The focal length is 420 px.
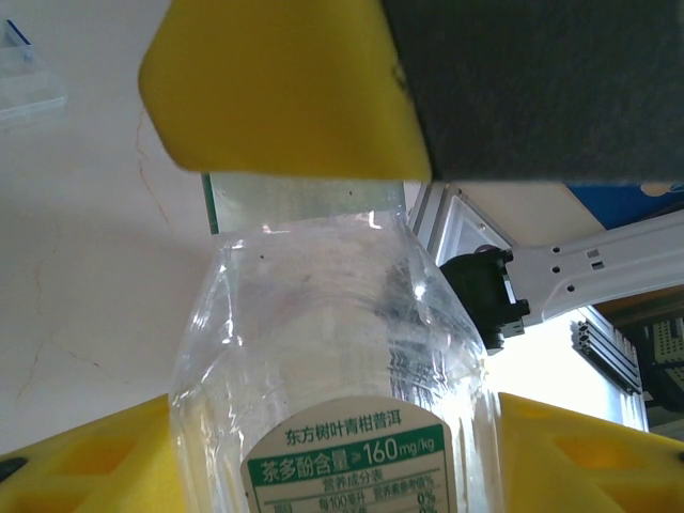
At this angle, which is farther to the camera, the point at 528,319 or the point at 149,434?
the point at 528,319

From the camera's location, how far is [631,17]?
1.58 inches

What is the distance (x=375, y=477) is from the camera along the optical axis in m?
0.061

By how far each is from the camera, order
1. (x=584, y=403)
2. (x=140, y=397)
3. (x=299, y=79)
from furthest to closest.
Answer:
(x=584, y=403)
(x=140, y=397)
(x=299, y=79)

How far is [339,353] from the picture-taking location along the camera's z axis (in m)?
0.065

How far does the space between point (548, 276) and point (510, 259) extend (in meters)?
0.033

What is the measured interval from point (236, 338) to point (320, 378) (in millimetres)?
15

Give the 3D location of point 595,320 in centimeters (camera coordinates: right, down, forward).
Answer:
(45.2, 11.5, 74.4)

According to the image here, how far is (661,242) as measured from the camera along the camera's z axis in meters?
0.317

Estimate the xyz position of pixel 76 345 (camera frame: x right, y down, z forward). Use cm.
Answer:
(-18.1, 6.1, 28.4)

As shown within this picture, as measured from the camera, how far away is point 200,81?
0.162ft

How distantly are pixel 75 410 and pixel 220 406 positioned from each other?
270 mm

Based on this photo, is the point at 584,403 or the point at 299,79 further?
the point at 584,403

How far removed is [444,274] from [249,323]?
1.081 feet

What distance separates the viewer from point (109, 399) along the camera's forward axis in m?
0.282

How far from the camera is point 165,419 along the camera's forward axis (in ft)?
0.253

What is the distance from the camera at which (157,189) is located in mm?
367
